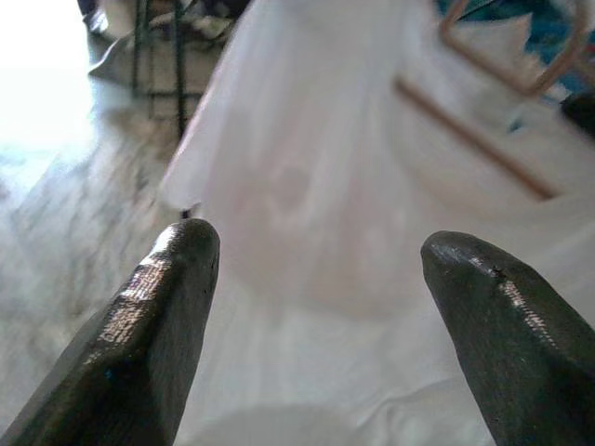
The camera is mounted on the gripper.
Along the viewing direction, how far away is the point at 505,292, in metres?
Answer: 0.07 m
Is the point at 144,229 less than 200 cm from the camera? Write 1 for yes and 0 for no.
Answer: 1
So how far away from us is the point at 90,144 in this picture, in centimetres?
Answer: 106 cm
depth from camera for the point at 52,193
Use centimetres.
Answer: 92 cm
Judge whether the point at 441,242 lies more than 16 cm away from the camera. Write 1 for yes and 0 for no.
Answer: 0
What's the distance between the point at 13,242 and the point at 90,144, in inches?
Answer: 14 in
